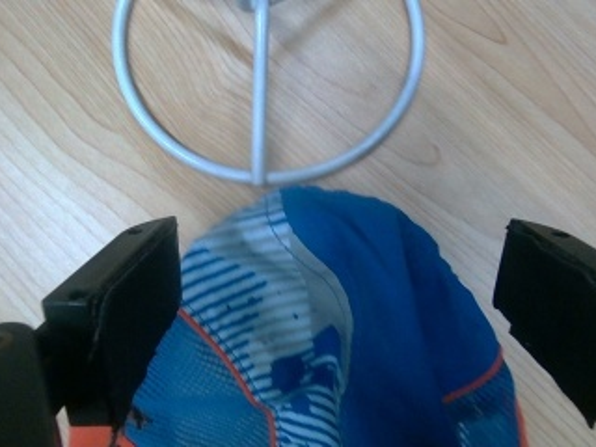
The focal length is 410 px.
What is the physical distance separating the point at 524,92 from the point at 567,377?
148 millimetres

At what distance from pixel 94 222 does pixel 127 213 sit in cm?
1.5

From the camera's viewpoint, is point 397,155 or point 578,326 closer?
point 578,326

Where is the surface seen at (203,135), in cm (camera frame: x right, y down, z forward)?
(-4.1, -3.9, 17.7)

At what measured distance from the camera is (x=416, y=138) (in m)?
0.18

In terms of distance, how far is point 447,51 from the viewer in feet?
0.60

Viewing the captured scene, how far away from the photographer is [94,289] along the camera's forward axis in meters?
0.06

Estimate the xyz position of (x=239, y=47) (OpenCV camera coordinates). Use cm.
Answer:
(-2.6, -7.9, 18.2)

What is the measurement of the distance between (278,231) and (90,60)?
0.448 ft

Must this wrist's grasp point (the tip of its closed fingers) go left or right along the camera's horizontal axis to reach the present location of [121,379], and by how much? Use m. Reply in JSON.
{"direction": "left", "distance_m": 0.039}

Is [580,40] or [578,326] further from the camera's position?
[580,40]

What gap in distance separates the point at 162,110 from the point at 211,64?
0.099ft

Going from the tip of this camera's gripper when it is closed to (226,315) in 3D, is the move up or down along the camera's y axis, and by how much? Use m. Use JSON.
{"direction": "down", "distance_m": 0.021}

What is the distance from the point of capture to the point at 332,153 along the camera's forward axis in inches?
6.98

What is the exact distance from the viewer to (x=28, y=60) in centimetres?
18.0

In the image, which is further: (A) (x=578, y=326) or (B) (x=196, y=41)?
(B) (x=196, y=41)

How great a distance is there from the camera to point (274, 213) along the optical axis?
0.11 metres

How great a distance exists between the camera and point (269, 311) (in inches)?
4.76

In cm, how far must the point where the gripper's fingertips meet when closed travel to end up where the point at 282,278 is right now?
1.7

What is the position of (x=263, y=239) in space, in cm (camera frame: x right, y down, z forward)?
(-0.9, 0.4, 11.1)

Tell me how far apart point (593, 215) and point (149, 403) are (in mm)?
194

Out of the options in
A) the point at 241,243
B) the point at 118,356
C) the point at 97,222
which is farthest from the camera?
the point at 97,222

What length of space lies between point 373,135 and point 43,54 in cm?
15.2

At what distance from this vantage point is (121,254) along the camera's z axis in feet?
0.25

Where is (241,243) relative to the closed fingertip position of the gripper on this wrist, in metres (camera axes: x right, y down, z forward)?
(-0.025, -0.001, 0.002)

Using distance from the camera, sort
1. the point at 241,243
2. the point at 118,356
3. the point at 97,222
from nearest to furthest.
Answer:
the point at 118,356 < the point at 241,243 < the point at 97,222

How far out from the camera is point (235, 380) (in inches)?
4.90
